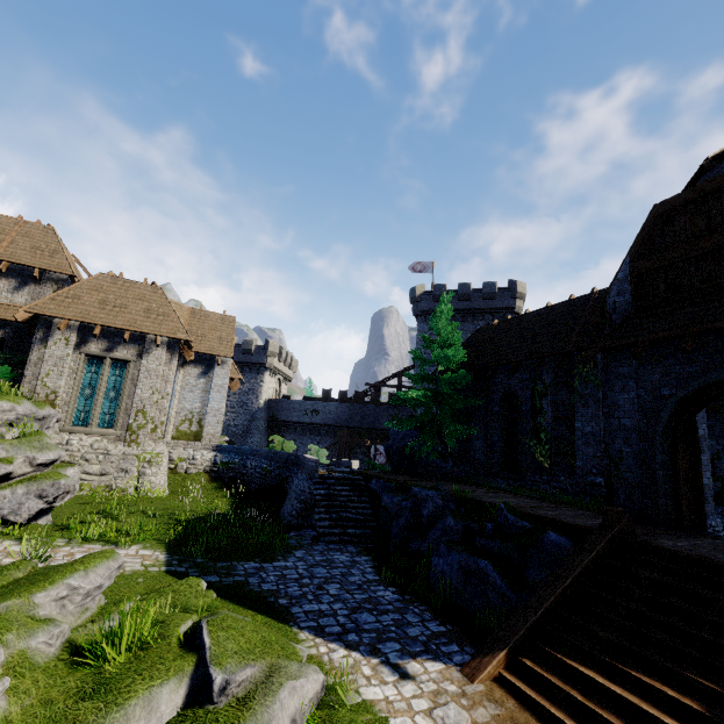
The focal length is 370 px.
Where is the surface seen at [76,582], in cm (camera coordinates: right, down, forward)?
(-457, 354, 593)

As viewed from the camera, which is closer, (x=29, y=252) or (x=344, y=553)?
(x=344, y=553)

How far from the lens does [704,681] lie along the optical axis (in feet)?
15.8

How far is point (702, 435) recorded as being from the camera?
11723 millimetres

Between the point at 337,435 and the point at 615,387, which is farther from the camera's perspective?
the point at 337,435

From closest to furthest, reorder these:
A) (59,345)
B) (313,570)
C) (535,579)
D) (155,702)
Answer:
(155,702)
(535,579)
(313,570)
(59,345)

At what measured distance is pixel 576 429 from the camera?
14779mm

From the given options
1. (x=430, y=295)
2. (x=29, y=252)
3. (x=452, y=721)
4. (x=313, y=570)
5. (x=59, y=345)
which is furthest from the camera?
(x=430, y=295)

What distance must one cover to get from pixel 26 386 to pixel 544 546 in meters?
21.2

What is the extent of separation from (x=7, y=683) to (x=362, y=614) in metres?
5.64

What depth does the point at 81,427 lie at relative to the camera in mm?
17562

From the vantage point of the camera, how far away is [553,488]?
15.1 metres

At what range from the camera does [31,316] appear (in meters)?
17.8

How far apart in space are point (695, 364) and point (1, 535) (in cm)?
1879

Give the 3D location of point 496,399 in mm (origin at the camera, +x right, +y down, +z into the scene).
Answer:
(6936, 1933, 19079)

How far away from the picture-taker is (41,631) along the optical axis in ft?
16.2

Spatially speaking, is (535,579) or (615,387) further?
(615,387)

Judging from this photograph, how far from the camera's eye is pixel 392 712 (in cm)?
506

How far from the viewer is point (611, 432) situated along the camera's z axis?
10873 millimetres

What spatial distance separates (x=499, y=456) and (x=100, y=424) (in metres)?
19.4

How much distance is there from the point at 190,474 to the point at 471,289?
30.9 m

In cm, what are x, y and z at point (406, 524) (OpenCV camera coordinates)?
(146, 537, 1218)

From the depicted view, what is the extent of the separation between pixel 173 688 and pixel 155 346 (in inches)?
684
